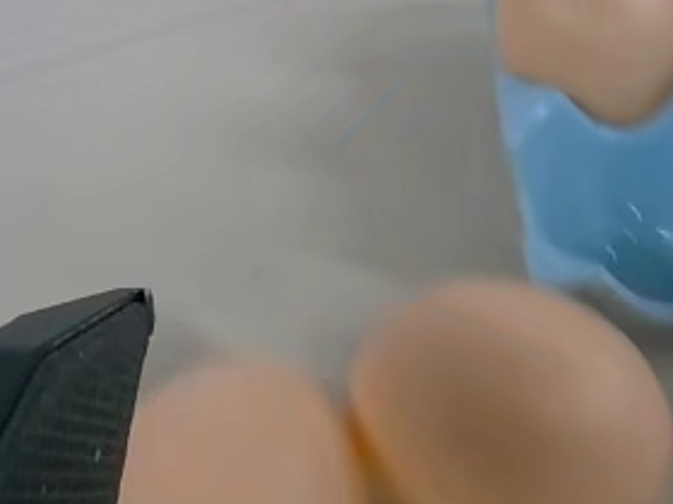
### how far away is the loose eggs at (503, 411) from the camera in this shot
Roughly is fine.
5 in

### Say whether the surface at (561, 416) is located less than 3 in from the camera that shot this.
no

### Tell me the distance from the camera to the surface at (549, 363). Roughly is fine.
5 in

